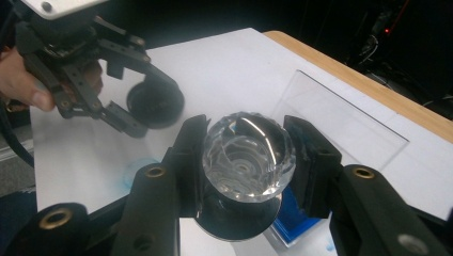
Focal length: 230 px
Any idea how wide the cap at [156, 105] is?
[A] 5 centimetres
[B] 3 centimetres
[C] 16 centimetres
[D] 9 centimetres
[A] 5 centimetres
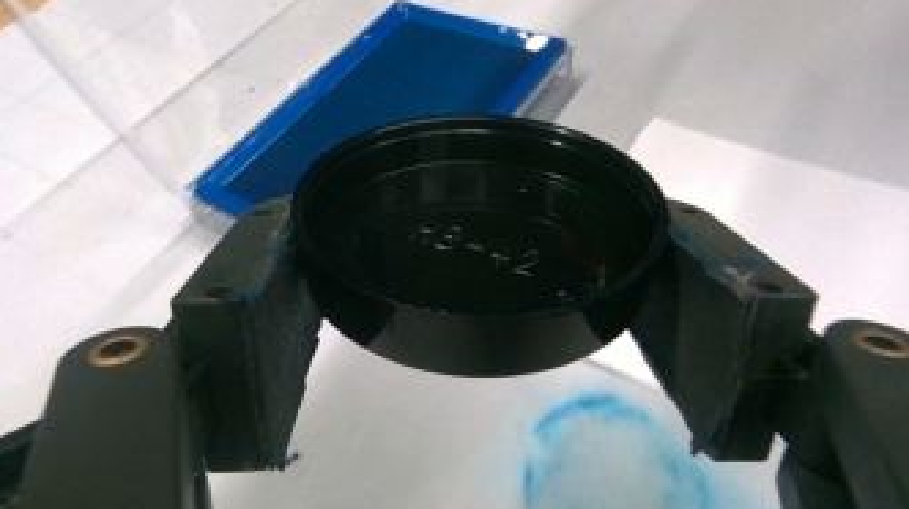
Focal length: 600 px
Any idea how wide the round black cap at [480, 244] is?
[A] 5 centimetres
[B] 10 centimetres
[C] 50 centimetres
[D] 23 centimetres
[A] 5 centimetres
